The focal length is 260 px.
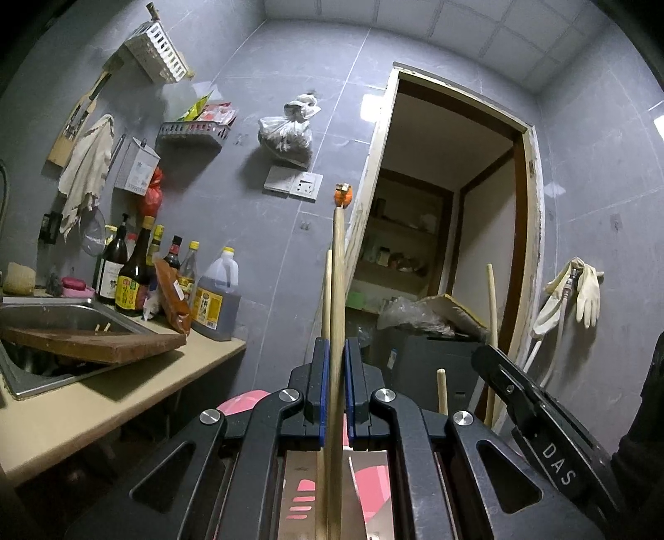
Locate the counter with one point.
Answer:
[95, 399]

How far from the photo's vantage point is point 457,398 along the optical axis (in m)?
1.099

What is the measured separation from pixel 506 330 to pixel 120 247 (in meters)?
1.372

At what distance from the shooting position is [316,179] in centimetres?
74.8

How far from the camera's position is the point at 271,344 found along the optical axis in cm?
72.3

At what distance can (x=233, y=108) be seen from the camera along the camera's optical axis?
73.6 cm

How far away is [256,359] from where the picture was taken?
71.8cm

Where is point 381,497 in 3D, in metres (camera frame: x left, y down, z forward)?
(-0.051, 0.228, 0.193)

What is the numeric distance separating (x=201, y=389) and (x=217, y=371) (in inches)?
3.83

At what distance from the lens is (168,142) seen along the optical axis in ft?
2.293

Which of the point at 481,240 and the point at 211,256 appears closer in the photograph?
the point at 211,256

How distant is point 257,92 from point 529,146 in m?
1.241

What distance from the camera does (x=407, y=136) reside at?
1.589 m

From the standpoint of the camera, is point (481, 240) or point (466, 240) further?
point (466, 240)

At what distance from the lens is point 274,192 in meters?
0.748

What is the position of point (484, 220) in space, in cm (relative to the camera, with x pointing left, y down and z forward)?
(-104.0, -41.2, 149.5)

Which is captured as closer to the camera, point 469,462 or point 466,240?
point 469,462

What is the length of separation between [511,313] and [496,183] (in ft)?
3.385
